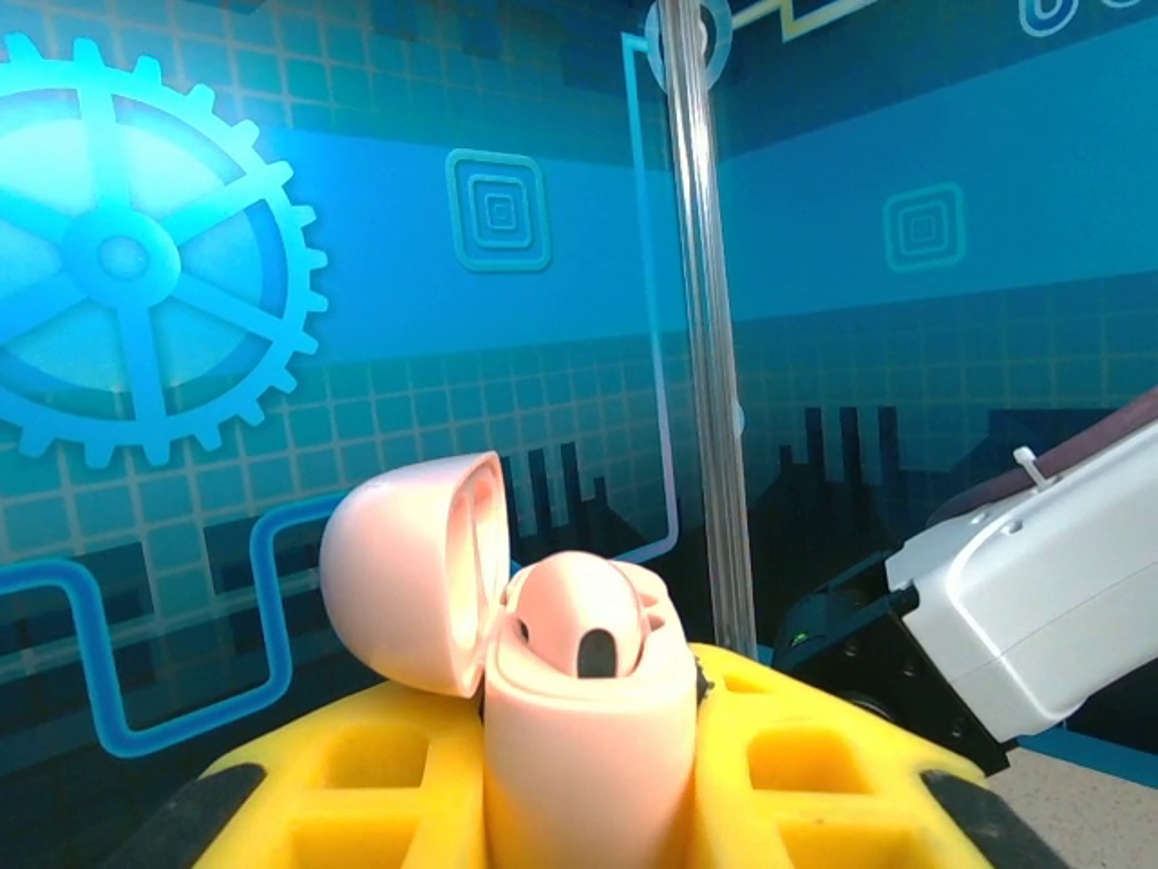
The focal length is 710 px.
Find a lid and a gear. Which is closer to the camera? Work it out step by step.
Lid: pixel (417, 544), depth ≈ 6.7 cm
Gear: pixel (122, 263), depth ≈ 48.9 cm
Compare the depths: 6.7 < 48.9
Answer: lid
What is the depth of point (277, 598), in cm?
55.8
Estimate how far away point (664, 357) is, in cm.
85.0
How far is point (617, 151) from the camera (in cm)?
79.5
